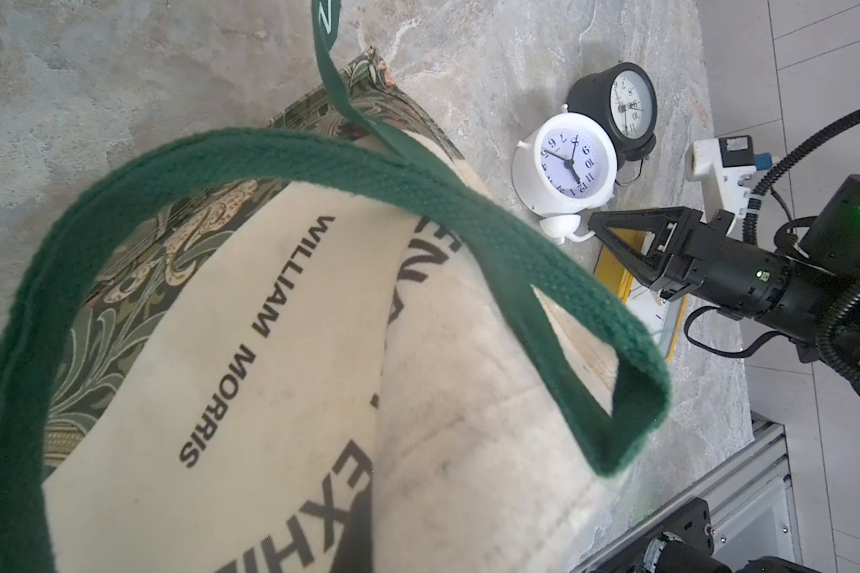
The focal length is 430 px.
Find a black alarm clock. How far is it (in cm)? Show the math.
Pixel: (615, 94)
Edge pixels: (592, 74), (654, 144)
Apparent span = √((654 − 592)² + (144 − 74)²) = 94 px
True span ≈ 10.0 cm
Distance = focal length × true span / apparent span = 430 × 10.0 / 94 = 45.7 cm
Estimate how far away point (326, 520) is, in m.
0.077
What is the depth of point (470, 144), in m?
0.405
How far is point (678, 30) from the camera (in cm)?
55.3
